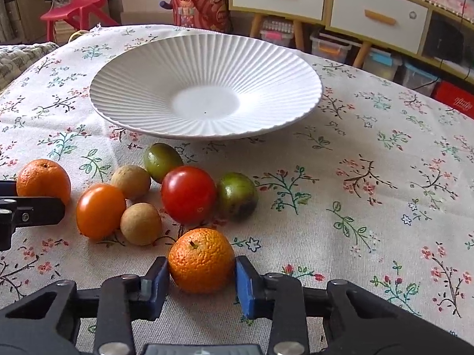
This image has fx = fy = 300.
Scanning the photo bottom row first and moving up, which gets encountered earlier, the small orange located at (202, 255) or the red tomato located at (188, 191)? the small orange
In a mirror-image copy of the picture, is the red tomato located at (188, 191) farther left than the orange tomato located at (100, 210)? yes
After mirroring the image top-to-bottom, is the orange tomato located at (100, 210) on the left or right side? left
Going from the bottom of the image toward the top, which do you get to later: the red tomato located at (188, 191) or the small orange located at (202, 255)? the red tomato
